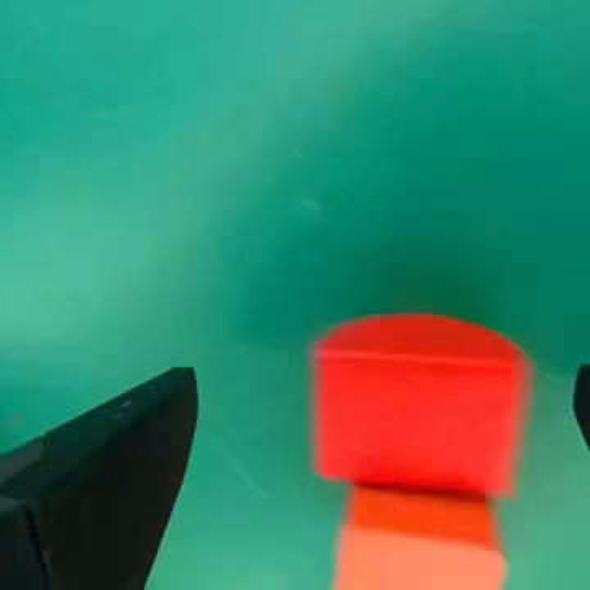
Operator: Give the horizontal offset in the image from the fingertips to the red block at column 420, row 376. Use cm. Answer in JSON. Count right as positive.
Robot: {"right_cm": 0.5}
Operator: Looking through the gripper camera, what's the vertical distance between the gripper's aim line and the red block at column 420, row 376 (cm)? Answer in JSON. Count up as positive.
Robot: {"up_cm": 1.1}
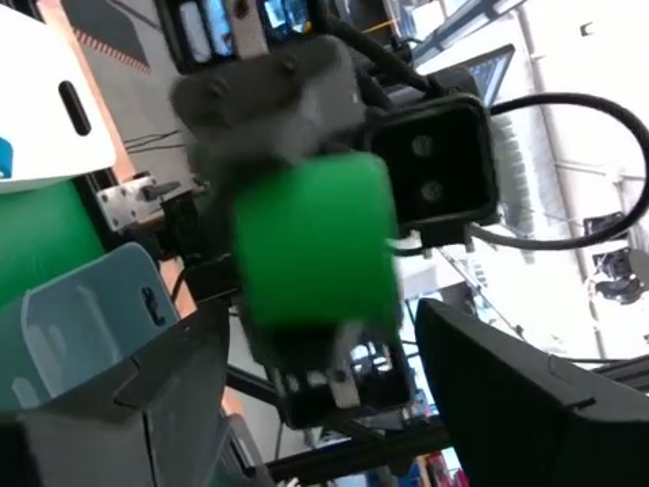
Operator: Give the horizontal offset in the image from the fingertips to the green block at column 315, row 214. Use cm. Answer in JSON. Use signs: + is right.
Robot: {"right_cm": -0.3}
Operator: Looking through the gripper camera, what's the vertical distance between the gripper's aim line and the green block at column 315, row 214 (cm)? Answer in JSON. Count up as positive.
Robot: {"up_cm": 3.2}
